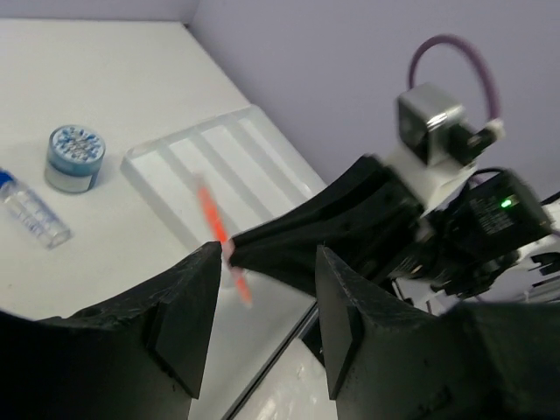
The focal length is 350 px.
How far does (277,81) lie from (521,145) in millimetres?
521

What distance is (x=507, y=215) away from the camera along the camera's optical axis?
248mm

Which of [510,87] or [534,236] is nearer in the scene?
[534,236]

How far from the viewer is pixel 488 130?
0.688ft

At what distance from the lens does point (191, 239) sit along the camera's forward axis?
20.29 inches

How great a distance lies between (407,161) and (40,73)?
1.921 ft

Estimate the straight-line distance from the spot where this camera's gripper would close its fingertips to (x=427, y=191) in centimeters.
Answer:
13.3

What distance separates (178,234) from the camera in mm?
524

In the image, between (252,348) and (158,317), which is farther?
(252,348)

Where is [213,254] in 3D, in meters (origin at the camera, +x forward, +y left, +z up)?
(0.136, 0.026, -0.016)

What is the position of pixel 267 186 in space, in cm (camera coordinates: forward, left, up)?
(70.0, 2.6, 5.3)

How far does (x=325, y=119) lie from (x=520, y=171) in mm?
399

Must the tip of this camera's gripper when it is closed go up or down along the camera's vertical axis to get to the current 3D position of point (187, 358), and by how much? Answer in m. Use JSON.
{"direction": "down", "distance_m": 0.026}

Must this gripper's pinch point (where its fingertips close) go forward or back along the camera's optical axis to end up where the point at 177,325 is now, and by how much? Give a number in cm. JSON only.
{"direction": "back", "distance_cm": 5.9}

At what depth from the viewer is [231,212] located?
609 millimetres

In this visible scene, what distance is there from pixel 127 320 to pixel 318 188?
0.71 metres

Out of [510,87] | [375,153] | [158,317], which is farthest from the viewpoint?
[375,153]

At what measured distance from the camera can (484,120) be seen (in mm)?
622

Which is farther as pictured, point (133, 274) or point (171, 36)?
point (171, 36)

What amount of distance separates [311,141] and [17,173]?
58.3 cm

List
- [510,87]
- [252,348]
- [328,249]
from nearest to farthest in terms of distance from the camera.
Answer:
[328,249] < [252,348] < [510,87]

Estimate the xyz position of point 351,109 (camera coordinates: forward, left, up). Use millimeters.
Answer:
(749, -156, 226)

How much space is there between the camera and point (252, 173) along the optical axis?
2.274ft

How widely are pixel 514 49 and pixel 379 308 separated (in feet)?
2.21

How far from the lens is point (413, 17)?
0.62 metres

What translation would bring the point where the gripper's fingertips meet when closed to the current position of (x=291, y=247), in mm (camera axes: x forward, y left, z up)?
(83, -14, -6)

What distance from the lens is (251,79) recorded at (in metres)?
0.85
